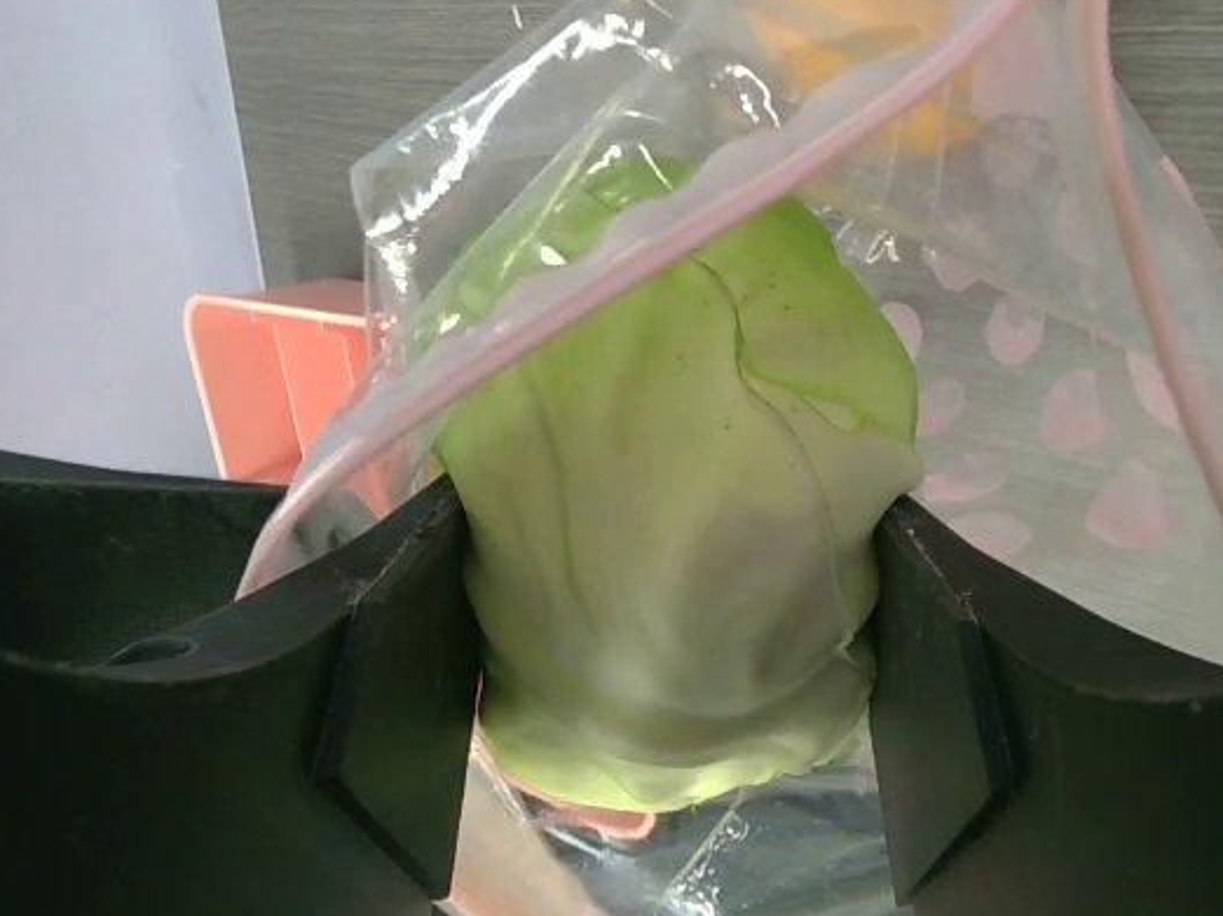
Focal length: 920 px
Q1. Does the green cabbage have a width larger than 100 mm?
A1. no

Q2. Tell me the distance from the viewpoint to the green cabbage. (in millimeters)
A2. about 110 mm

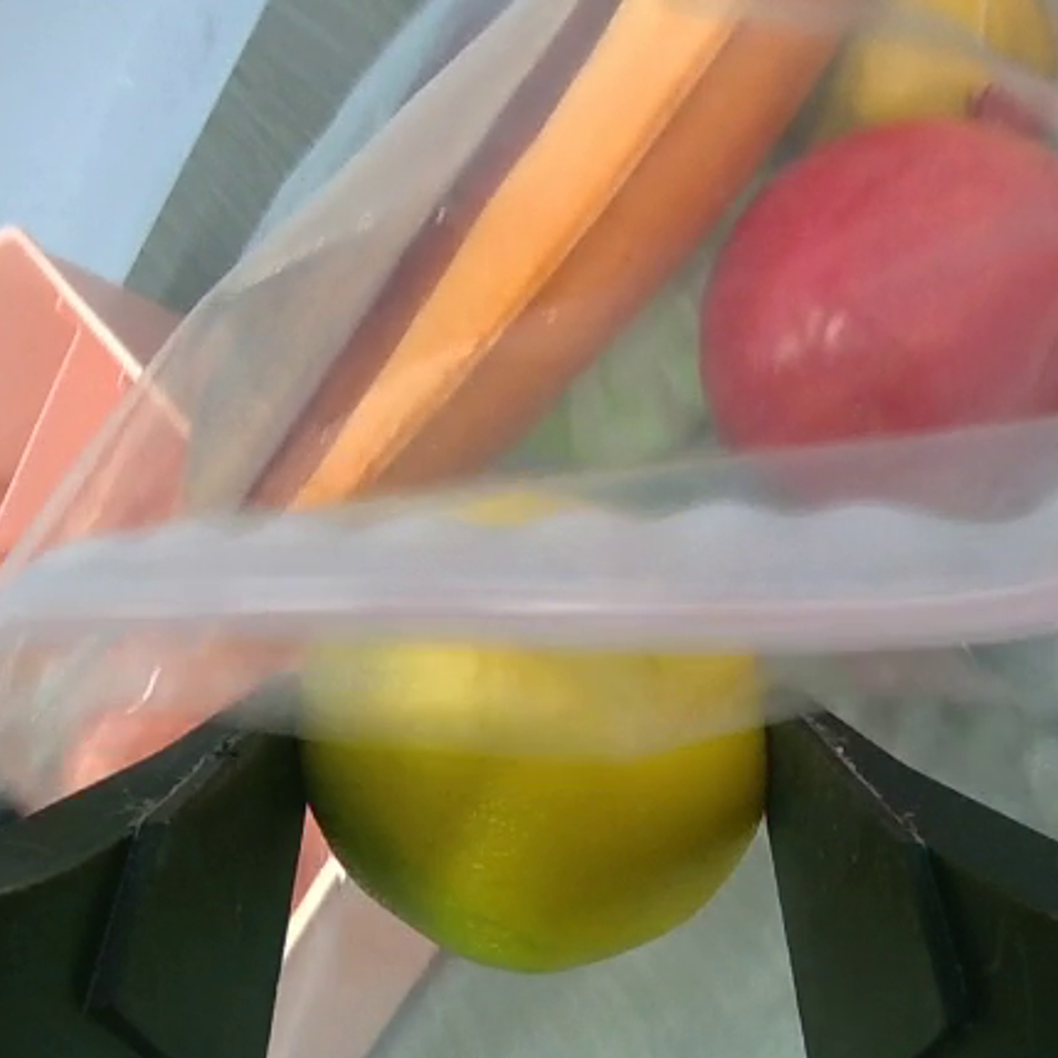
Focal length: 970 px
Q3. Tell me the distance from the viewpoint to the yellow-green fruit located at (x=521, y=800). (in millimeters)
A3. about 118 mm

